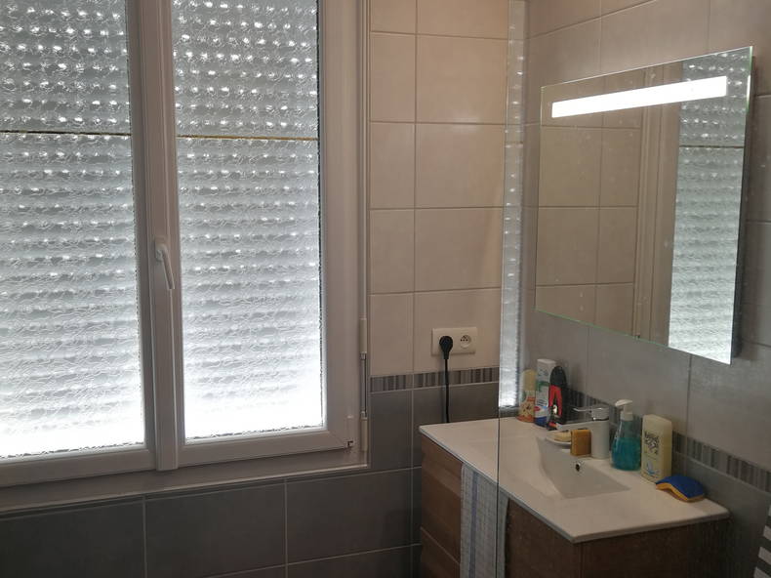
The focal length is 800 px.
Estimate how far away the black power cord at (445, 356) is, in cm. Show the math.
Opposite edges: (445, 335), (445, 422)
Actual size: about 27.0 cm
Size in the image = 422 - 335 = 87 px
Depth = focal length * actual size / size in the image = 800 * 27.0 / 87 = 248.3 cm
